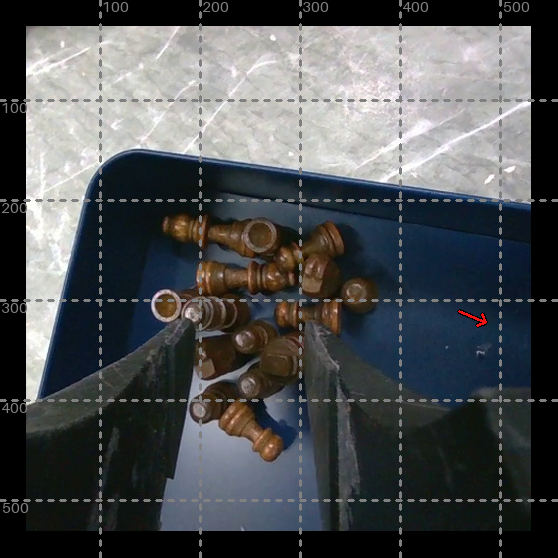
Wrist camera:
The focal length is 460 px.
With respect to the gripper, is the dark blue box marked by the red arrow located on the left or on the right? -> right
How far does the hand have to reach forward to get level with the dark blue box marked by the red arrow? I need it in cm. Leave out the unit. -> 2.2
